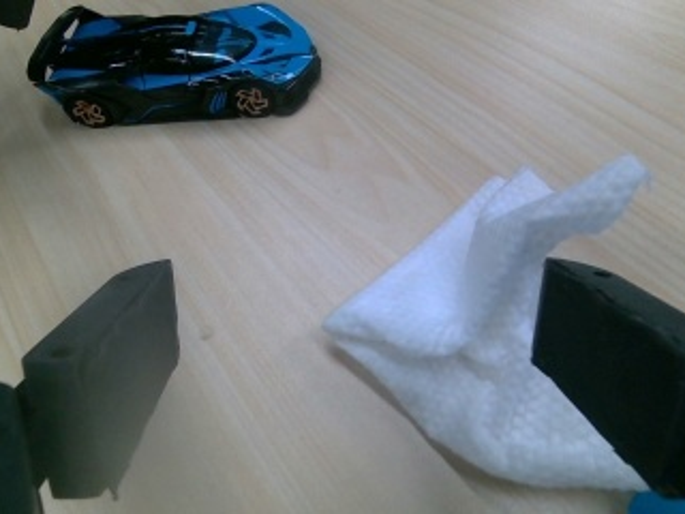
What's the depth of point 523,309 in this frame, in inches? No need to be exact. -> 6
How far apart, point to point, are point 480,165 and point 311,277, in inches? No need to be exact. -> 4
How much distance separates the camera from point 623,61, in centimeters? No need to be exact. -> 24
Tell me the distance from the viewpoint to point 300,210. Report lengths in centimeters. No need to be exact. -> 21
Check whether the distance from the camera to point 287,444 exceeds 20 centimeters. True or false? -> false
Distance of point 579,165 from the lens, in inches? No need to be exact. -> 8
